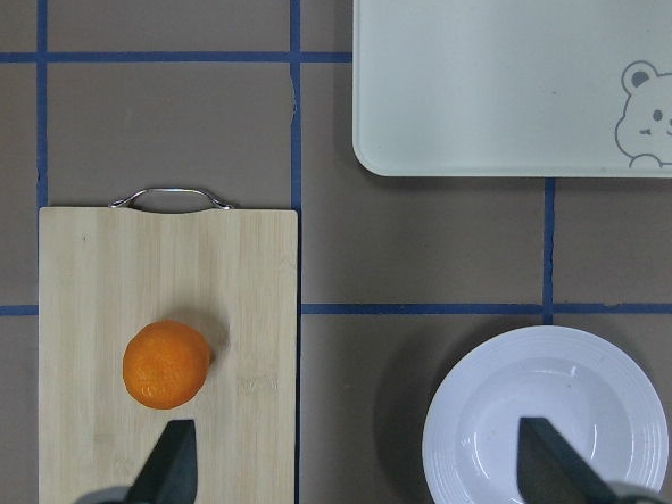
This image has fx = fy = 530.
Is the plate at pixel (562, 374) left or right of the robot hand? right
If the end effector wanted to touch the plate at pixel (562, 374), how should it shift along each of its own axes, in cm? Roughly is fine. right by 22 centimeters; down by 10 centimeters; forward by 32 centimeters
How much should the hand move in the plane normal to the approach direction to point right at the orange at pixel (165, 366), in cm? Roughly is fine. left by 13 centimeters; down by 7 centimeters
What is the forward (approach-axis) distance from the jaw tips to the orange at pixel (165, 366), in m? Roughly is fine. 0.26 meters
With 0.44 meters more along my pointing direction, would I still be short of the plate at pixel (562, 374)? no
